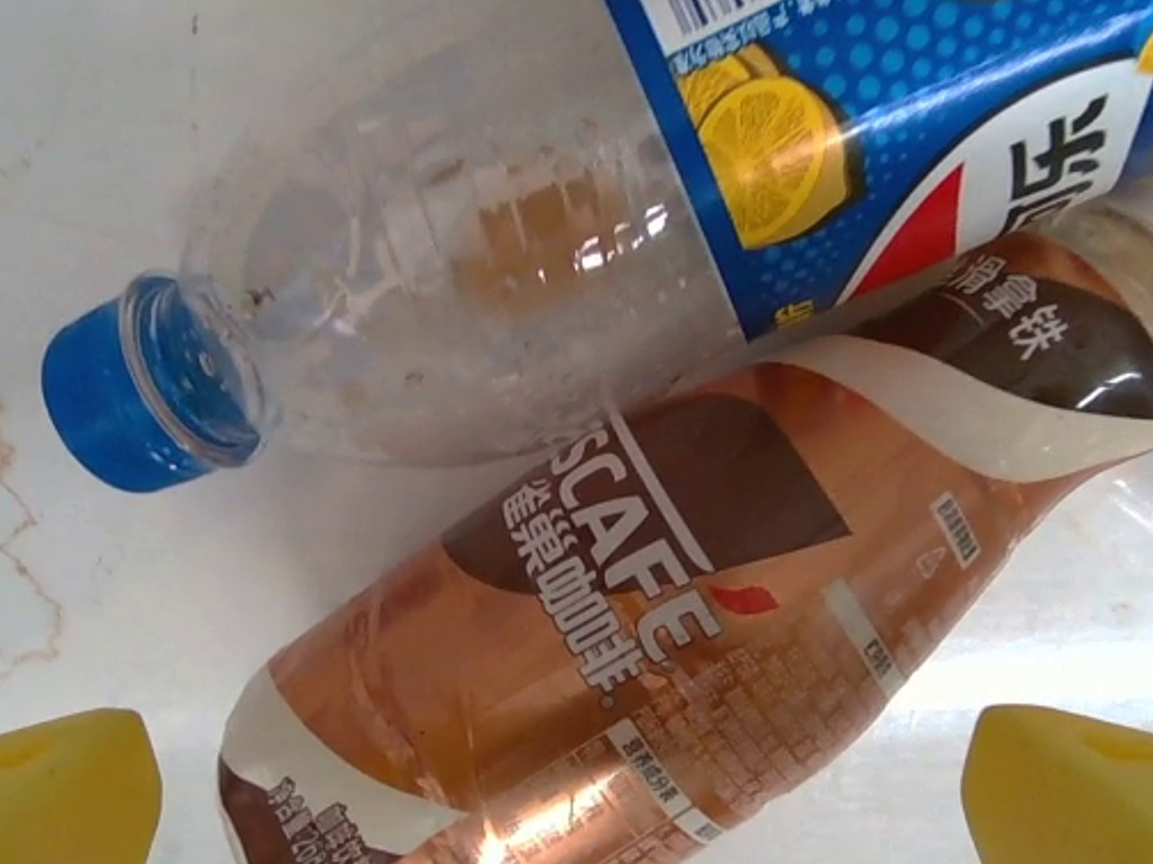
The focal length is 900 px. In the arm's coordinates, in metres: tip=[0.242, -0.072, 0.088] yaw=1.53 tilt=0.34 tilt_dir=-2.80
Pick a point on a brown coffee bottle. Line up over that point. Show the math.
Brown coffee bottle: at (681, 629)
Going straight down, the gripper lands at: (576, 690)
Offset right in the picture: about 0.012 m
Offset up in the picture: about 0.007 m
Picture right, in the arm's axes = (cos(yaw), sin(yaw)) = (cos(1.53), sin(1.53)) = (0.041, 0.999)
Picture up, in the arm's axes = (-sin(yaw), cos(yaw)) = (-0.999, 0.041)
Move = offset right * picture right + offset up * picture up = 0.012 * (0.041, 0.999) + 0.007 * (-0.999, 0.041) = (-0.007, 0.012) m
Goal = tip + move = (0.242, -0.072) + (-0.007, 0.012) = (0.235, -0.060) m
Distance to move = sqrt((-0.007)^2 + 0.012^2) = 0.014 m
Lined up before moving (within 0.02 m)? 0.014 < 0.02, so yes
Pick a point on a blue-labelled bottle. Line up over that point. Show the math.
Blue-labelled bottle: at (500, 239)
Going straight down, the gripper lands at: (576, 690)
Offset right in the picture: about -0.009 m
Offset up in the picture: about 0.054 m
Picture right, in the arm's axes = (cos(yaw), sin(yaw)) = (cos(1.53), sin(1.53)) = (0.041, 0.999)
Picture up, in the arm's axes = (-sin(yaw), cos(yaw)) = (-0.999, 0.041)
Move = offset right * picture right + offset up * picture up = -0.009 * (0.041, 0.999) + 0.054 * (-0.999, 0.041) = (-0.054, -0.007) m
Goal = tip + move = (0.242, -0.072) + (-0.054, -0.007) = (0.188, -0.079) m
Distance to move = sqrt((-0.054)^2 + (-0.007)^2) = 0.054 m
Lined up before moving (within 0.02 m)? 0.054 >= 0.02, so no
